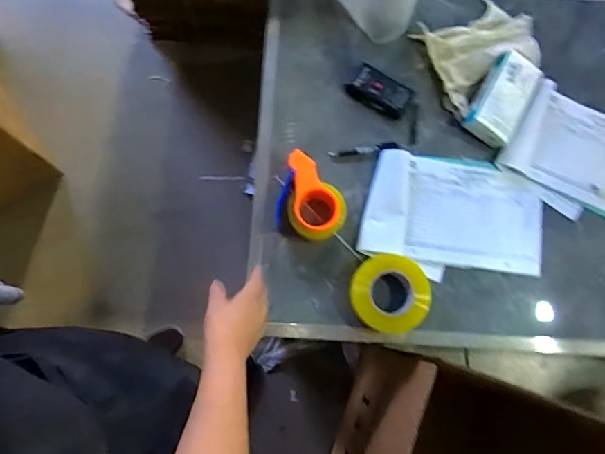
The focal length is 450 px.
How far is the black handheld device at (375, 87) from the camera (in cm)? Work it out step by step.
Edges: (354, 77), (407, 108)
True size: about 12.6 cm
Apparent size = sqrt((407 - 354)^2 + (108 - 77)^2) = 61 px
Depth = focal length * true size / apparent size = 450 * 12.6 / 61 = 93.0 cm
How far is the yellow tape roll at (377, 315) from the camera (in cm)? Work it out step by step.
Edges: (348, 293), (431, 293)
True size: about 15.3 cm
Apparent size = 431 - 348 = 83 px
Depth = focal length * true size / apparent size = 450 * 15.3 / 83 = 83.0 cm
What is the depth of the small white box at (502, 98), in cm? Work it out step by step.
Edges: (525, 58), (479, 139)
True size: about 18.6 cm
Apparent size = sqrt((525 - 479)^2 + (139 - 58)^2) = 93 px
Depth = focal length * true size / apparent size = 450 * 18.6 / 93 = 90.0 cm
